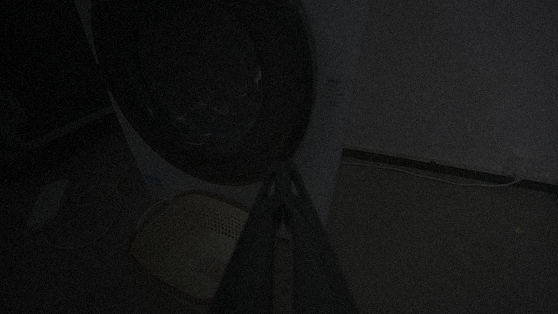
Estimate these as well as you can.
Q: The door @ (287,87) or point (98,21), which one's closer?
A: Of the two, point (98,21) and the door @ (287,87), the one nearest the camera is the door @ (287,87).
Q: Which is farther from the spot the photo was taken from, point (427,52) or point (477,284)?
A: In terms of distance to the camera, between point (427,52) and point (477,284) the larger belongs to point (427,52).
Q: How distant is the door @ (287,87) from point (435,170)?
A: The direct distance between point (435,170) and the door @ (287,87) works out to 87.6cm.
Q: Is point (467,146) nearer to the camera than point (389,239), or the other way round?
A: Comparing how far point (389,239) and point (467,146) are from the camera, the nearer is point (389,239).
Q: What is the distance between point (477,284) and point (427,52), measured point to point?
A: Point (477,284) and point (427,52) are 71.5cm apart.
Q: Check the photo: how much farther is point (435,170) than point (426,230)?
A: Along the viewing axis, point (435,170) lies beyond point (426,230) by 21.4cm.
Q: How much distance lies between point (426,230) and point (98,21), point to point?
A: The segment joining point (426,230) and point (98,21) has a length of 102.5cm.
